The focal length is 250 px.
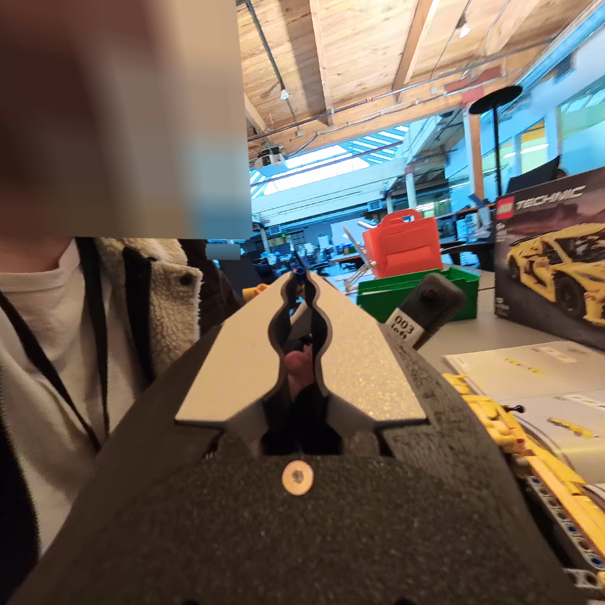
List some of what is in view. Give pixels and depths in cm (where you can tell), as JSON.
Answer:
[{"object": "yellow car assembly", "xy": [491, 425]}, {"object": "open instruction booklet", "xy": [523, 370], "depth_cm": 36.9}, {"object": "red bag", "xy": [406, 242], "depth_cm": 112.3}, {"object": "green bin", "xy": [409, 294]}, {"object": "fleece jacket", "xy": [170, 294], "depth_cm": 27.7}]

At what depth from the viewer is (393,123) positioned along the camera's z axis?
4578 millimetres

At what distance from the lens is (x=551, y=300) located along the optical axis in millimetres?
443

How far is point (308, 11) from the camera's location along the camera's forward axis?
9.080 ft

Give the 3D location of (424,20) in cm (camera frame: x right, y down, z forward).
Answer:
(142.6, -328.2, 295.6)

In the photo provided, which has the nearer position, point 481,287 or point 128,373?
point 128,373

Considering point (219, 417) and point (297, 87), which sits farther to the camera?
point (297, 87)

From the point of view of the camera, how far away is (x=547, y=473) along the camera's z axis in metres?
0.18

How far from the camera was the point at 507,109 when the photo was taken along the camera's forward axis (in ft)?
15.99

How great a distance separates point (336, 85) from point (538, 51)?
9.977ft

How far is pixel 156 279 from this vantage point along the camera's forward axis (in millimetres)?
269

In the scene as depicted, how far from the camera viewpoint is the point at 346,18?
2.93 meters

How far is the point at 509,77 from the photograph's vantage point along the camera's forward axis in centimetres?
402.7

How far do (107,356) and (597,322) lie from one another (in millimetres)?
647

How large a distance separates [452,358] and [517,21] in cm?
524.7

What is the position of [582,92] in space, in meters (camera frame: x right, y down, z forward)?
(4.223, -3.173, 3.829)

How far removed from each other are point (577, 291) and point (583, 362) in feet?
0.38

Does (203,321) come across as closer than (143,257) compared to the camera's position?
No
